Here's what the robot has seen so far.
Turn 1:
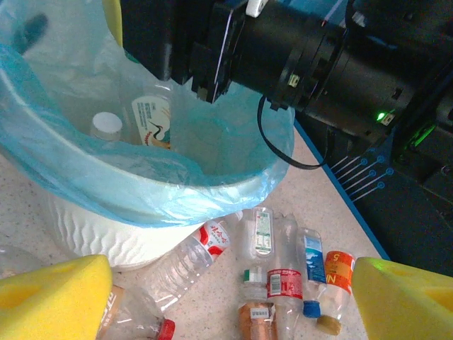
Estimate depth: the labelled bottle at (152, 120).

~25.2 centimetres

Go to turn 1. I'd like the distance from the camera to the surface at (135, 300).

~36.2 centimetres

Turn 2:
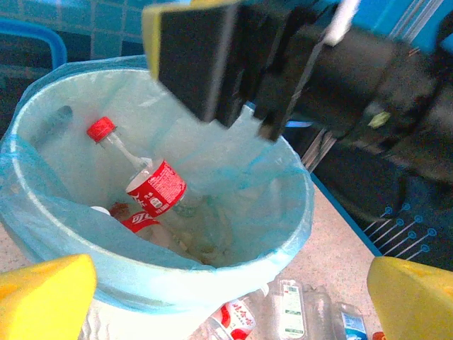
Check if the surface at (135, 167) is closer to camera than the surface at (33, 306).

No

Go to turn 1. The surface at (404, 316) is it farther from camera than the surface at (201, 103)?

No

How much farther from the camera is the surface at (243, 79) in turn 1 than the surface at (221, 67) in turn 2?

5.3 centimetres

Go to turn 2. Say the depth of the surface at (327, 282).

~57.4 centimetres

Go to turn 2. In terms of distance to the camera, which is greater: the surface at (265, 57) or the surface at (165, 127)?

The surface at (165, 127)

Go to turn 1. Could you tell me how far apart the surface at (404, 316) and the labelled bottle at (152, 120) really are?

~23.1 centimetres

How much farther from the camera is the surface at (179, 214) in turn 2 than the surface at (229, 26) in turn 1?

25.5 centimetres

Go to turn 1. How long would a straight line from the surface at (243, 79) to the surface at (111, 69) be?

~20.0 centimetres

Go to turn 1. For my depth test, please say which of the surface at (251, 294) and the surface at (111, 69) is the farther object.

The surface at (251, 294)

